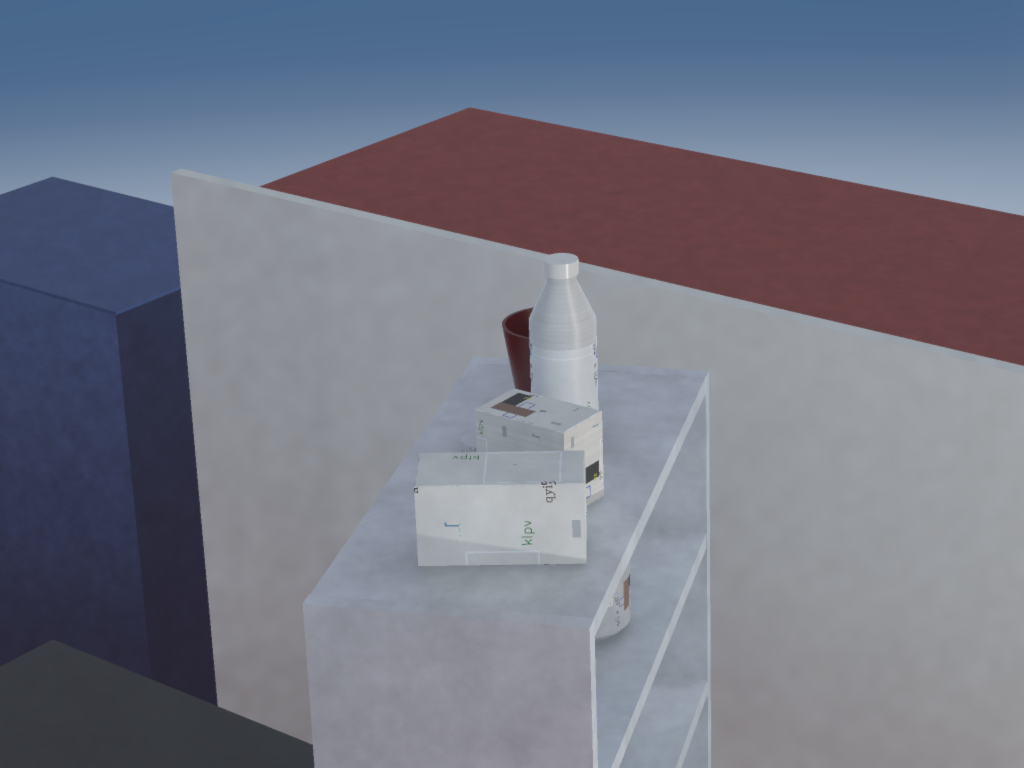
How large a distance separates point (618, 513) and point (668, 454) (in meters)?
0.128

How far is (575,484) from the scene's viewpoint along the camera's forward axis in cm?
204.9

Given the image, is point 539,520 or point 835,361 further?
point 835,361

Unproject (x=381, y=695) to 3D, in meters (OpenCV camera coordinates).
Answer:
(-0.104, 0.248, 2.042)

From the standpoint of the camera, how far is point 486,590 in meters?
2.039

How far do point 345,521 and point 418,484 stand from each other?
4.517ft

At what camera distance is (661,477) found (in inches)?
88.10

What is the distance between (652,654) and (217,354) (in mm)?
1345

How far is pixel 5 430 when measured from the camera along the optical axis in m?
4.601

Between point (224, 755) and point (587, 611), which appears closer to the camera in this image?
point (587, 611)

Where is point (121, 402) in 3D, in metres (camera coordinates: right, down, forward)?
(-0.663, 0.031, 4.363)

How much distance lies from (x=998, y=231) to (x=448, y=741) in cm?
534.0

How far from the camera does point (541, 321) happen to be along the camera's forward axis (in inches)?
87.27

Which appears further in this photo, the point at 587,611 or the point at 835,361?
the point at 835,361

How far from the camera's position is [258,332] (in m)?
3.411

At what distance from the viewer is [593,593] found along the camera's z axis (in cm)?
202.8

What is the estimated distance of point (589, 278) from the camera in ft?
9.878

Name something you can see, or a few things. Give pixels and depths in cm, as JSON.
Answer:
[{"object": "bottle", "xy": [563, 337], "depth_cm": 221.2}]
